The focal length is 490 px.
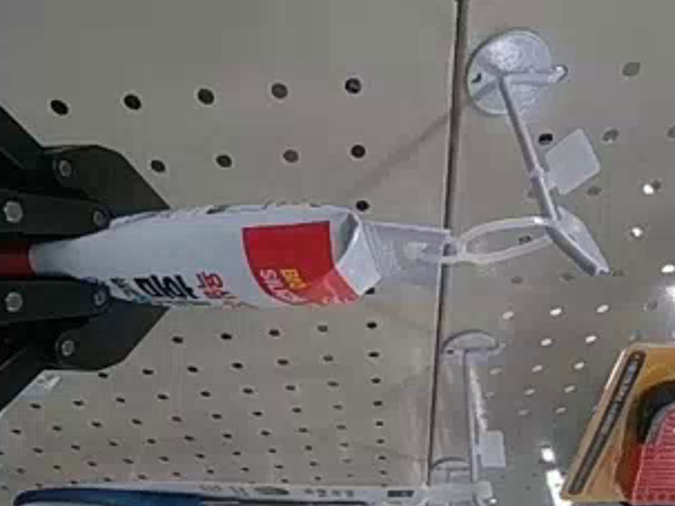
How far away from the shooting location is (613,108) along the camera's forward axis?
7.67 inches

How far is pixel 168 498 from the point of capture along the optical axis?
9.63 inches

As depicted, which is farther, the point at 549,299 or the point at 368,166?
the point at 549,299

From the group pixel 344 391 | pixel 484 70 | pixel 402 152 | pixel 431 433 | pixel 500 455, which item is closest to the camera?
pixel 484 70

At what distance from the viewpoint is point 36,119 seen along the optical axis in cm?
20.3

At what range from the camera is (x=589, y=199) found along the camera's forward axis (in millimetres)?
225

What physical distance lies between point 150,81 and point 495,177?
14.9 cm

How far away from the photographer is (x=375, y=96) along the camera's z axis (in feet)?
0.636

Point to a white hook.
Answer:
(535, 159)

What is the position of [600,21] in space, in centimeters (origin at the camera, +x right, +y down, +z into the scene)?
(9.8, -8.6, 17.3)

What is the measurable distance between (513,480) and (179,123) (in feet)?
1.400

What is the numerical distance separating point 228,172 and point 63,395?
0.713ft

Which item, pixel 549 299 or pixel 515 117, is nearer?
pixel 515 117

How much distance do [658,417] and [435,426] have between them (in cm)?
18.8

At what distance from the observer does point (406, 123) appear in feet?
0.661

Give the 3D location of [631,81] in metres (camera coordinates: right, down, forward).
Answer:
(0.119, -0.070, 0.187)

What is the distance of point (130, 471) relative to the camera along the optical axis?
406mm

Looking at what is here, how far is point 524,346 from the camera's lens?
0.302m
